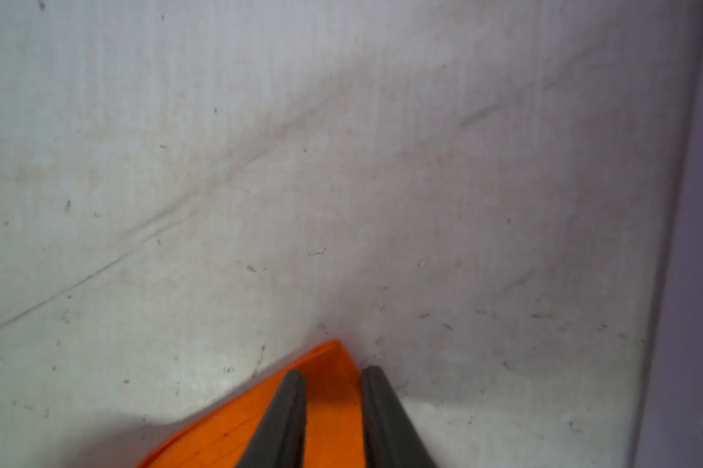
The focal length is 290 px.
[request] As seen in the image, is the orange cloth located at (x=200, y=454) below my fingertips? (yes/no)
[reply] Yes.
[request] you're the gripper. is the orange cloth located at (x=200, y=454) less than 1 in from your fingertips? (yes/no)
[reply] No.
